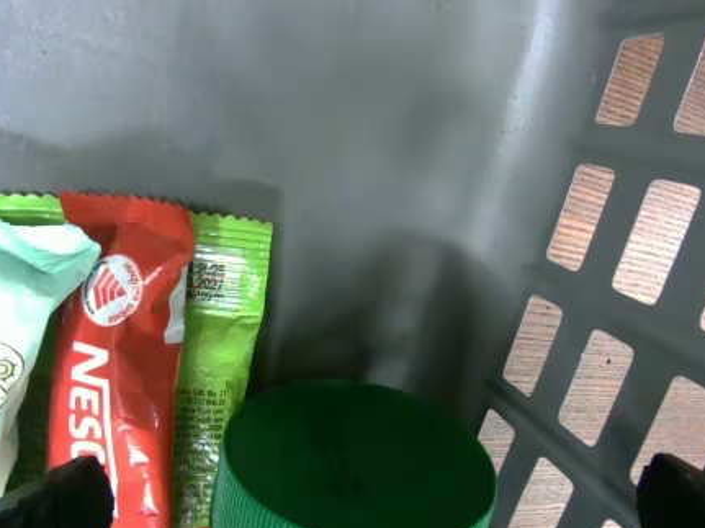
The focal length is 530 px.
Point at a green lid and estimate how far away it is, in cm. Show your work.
Position in the image: (355, 492)
Edge pixels: (216, 485), (494, 485)
Size in pixels = 494 - 216 = 278 px
Actual size ~ 6.3 cm
Depth = focal length * actual size / size in pixels = 530 * 6.3 / 278 = 12.0 cm
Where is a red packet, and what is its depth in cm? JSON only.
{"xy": [120, 337], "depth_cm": 11.3}
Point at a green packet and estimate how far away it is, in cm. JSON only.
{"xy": [233, 239], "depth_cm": 13.0}
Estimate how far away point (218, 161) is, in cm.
12.8
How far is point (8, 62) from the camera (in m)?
0.111
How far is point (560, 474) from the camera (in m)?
0.134
